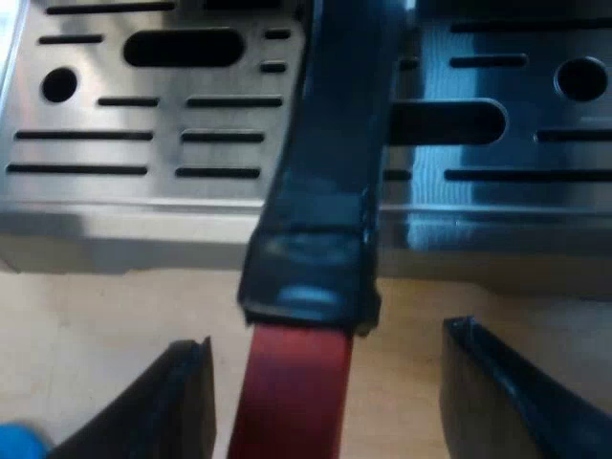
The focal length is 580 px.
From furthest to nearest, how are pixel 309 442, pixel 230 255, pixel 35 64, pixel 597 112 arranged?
pixel 35 64
pixel 230 255
pixel 597 112
pixel 309 442

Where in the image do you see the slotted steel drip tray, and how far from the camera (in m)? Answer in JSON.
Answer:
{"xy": [143, 143], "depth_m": 0.250}

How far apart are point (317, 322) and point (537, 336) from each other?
0.18 meters

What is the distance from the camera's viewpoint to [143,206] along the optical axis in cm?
24.3

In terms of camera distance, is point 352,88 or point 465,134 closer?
point 352,88

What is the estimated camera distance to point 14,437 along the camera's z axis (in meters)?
0.27

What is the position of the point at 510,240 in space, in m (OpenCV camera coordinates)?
(0.072, 0.000, 0.216)

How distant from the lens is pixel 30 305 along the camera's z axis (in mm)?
302

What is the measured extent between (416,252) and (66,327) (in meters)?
0.18

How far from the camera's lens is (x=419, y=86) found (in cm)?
23.5

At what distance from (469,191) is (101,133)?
158 mm

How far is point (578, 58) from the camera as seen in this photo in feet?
0.74

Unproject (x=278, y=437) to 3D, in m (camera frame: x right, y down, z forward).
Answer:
(-0.007, 0.036, 0.108)

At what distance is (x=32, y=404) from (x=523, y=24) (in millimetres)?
281

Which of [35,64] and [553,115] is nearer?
[553,115]

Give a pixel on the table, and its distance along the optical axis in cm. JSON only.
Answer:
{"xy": [96, 324], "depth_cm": 29.3}

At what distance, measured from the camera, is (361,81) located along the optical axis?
123 millimetres

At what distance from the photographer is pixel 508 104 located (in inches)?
8.89

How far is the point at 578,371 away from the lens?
9.81 inches

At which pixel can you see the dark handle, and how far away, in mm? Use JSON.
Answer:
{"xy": [329, 173], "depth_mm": 117}
